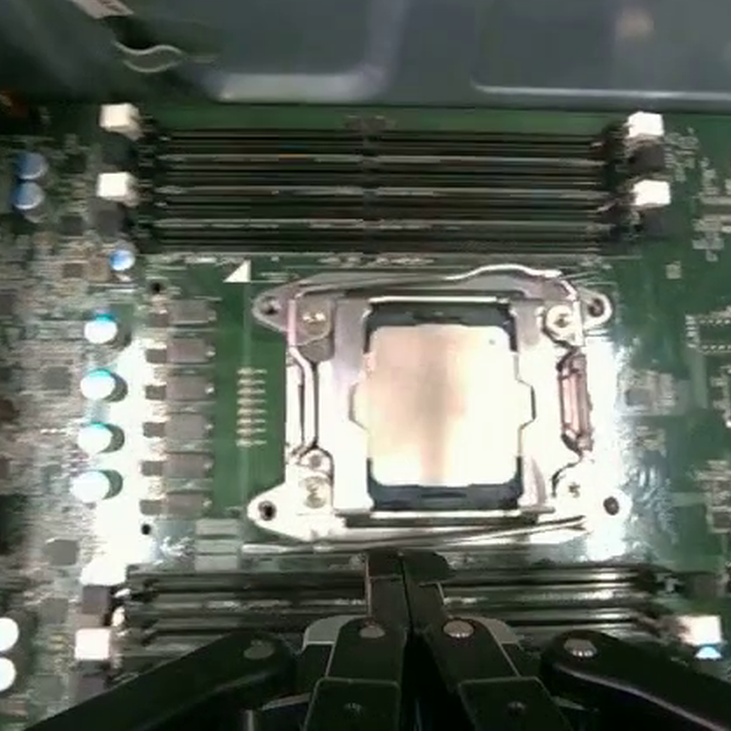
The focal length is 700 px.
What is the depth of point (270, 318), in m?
0.195
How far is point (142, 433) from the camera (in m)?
0.188
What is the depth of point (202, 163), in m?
0.201
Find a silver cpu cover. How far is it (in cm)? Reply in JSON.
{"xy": [439, 407], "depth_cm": 18.7}
